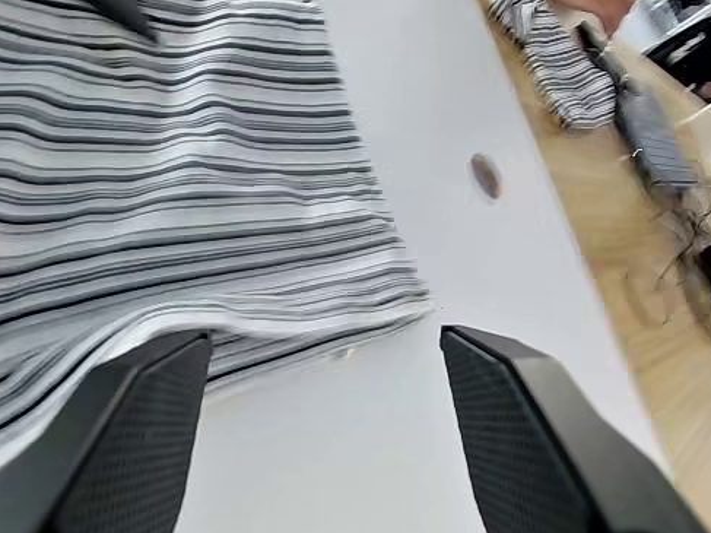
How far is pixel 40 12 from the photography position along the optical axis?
0.662 ft

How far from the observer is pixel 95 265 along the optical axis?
0.179 metres

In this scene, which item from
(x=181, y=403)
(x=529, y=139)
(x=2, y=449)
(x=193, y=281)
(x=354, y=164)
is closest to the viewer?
(x=181, y=403)

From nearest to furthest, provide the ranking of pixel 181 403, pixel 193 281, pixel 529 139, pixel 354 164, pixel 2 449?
pixel 181 403
pixel 2 449
pixel 193 281
pixel 354 164
pixel 529 139

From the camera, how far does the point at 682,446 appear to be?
1.480 ft

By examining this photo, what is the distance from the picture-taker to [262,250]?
9.01 inches

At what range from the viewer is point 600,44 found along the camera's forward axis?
2.472ft

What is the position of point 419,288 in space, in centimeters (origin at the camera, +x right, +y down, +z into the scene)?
(4.2, 1.5, 29.3)

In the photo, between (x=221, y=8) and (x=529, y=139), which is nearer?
(x=221, y=8)

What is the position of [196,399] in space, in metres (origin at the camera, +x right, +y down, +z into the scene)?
(-0.034, 0.028, 0.092)

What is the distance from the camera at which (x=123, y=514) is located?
0.064m

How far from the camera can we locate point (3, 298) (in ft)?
0.522

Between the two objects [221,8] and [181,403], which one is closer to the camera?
[181,403]

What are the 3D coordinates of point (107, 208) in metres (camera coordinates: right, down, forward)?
(-0.108, -0.025, 0.192)

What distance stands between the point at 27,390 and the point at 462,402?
0.151m

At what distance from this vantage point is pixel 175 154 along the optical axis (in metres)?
0.217

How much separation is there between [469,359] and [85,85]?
0.707 ft

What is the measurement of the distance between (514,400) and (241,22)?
0.900 feet

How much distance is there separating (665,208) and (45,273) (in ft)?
2.599

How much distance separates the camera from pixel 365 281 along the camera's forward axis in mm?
263

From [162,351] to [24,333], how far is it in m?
0.118

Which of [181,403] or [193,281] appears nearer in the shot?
[181,403]

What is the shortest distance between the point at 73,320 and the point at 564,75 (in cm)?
67.5
